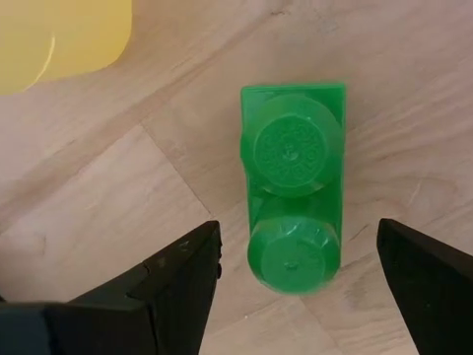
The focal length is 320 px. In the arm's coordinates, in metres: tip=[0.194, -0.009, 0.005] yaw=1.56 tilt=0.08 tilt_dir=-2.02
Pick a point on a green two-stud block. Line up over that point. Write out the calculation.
Green two-stud block: at (293, 187)
Spot straight below the gripper: (297, 236)
Gap right in the image ≈ -0.002 m
Gap up in the image ≈ 0.025 m
Image right, in the arm's axes = (cos(yaw), sin(yaw)) = (cos(1.56), sin(1.56)) = (0.011, 1.000)
Image up, in the arm's axes = (-sin(yaw), cos(yaw)) = (-1.000, 0.011)
Move = gap right × image right + gap up × image up = -0.002 × (0.011, 1.000) + 0.025 × (-1.000, 0.011) = (-0.025, -0.002) m
New position = tip + move = (0.194, -0.009) + (-0.025, -0.002) = (0.169, -0.011) m
Length of the move = √((-0.025)² + (-0.002)²) = 0.025 m
Lined up before the move (within 0.02 m)? 0.025 ≥ 0.02, so no
